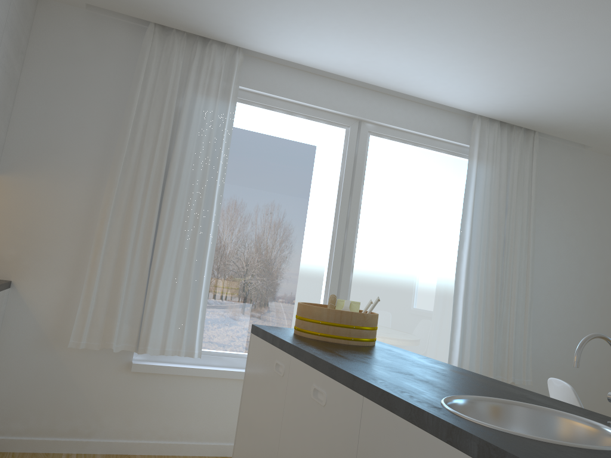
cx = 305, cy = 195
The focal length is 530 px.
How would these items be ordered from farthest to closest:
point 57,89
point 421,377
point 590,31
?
point 57,89 > point 590,31 > point 421,377

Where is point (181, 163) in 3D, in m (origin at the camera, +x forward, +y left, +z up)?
(3.44, 0.81, 0.21)

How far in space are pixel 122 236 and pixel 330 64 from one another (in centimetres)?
182

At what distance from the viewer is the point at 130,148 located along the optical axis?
336cm

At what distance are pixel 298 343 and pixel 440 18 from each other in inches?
76.2

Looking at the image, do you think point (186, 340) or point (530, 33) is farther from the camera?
point (186, 340)

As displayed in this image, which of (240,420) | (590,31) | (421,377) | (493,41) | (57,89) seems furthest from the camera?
(57,89)

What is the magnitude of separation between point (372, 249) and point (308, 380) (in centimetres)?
234

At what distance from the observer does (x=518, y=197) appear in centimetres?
440

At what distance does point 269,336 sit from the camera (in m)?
2.26

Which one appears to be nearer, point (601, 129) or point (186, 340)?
point (186, 340)

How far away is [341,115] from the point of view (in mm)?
4039

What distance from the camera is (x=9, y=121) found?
3179mm

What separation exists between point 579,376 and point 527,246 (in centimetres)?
123

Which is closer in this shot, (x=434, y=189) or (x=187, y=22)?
(x=187, y=22)

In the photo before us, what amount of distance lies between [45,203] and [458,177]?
3.10 m

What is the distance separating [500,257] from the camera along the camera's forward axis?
4.23 metres

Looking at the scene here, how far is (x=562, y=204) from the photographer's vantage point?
4645 millimetres

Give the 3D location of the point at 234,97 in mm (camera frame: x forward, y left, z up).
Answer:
(3676, 492, 684)

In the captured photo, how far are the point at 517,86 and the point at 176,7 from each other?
2.32 metres

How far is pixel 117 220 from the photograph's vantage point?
3282 millimetres

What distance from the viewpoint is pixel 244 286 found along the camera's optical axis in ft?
12.1

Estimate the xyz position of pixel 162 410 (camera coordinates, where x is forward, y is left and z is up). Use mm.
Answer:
(3325, 900, -1354)
